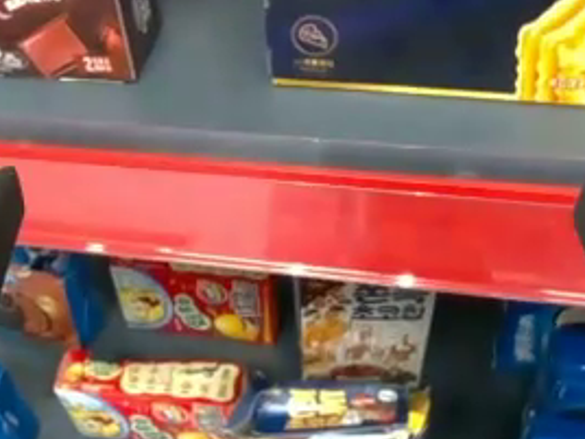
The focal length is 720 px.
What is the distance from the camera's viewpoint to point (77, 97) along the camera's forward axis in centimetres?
27.4

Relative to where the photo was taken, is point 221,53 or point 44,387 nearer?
point 221,53

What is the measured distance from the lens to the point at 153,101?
0.270 metres

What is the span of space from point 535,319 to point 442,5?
15.64 inches

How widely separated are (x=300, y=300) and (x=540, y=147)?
1.050ft

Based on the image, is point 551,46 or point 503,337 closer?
point 551,46

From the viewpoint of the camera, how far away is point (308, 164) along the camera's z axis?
251 mm

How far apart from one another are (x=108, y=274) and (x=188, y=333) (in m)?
0.092

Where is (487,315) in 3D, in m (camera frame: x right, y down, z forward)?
(0.174, 0.088, 0.664)

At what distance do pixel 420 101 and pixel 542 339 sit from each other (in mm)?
359

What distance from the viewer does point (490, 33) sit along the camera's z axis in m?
0.244

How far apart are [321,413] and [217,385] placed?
109mm

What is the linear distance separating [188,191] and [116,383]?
1.058 feet

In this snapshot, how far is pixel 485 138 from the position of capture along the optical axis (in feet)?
0.814

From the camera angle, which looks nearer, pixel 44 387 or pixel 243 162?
pixel 243 162

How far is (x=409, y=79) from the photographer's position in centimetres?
26.2

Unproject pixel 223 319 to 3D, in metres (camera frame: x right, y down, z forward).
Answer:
(-0.064, 0.089, 0.628)

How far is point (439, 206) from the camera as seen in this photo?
0.792 feet

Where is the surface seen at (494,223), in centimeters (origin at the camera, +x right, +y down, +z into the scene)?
(6.5, 0.2, 24.1)

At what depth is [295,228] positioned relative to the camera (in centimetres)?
25.2

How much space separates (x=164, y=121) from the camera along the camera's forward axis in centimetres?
26.1
